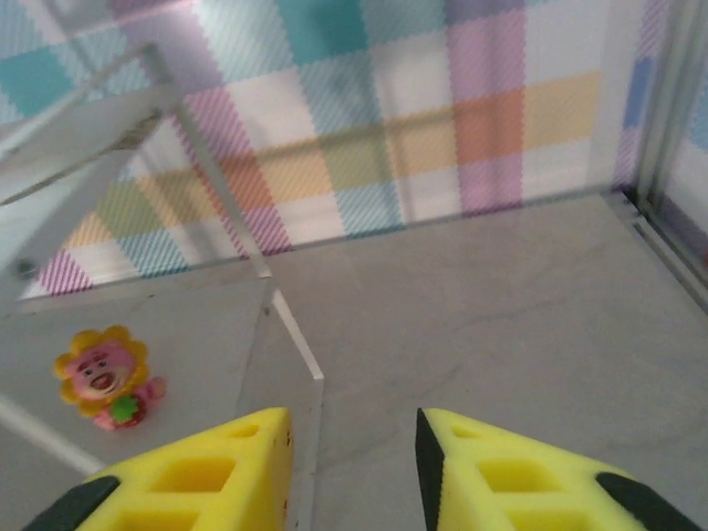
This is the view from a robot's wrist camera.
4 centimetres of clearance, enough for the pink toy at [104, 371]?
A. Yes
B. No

B. No

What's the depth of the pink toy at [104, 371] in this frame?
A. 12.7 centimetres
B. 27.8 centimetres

B. 27.8 centimetres

